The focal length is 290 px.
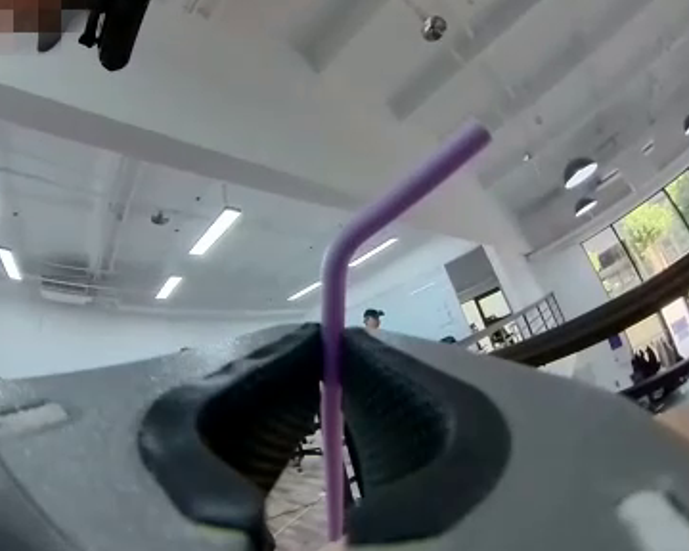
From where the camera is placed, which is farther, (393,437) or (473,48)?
(473,48)

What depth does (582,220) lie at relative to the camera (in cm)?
556.6

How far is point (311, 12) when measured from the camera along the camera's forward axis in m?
1.839

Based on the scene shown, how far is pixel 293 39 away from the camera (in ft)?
6.712

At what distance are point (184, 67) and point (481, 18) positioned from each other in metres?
3.243

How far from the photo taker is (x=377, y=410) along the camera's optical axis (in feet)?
0.313

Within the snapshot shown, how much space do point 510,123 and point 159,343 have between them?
7738 mm

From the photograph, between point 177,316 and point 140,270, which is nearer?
point 140,270

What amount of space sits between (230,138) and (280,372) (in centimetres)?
162.6

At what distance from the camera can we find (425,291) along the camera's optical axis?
5.827m

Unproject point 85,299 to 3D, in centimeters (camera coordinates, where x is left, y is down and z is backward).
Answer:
(500.3, 81.1, -468.5)

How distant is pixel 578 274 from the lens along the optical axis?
592.4cm

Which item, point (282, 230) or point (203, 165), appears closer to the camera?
point (203, 165)

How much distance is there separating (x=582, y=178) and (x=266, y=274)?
6141 millimetres

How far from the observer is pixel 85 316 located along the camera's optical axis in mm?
4732

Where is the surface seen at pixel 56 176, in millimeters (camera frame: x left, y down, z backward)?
(3474, -916, -2444)

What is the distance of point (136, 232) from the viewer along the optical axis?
13.529ft

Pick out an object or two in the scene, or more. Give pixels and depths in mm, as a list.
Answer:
- straw (333, 331): 115 mm
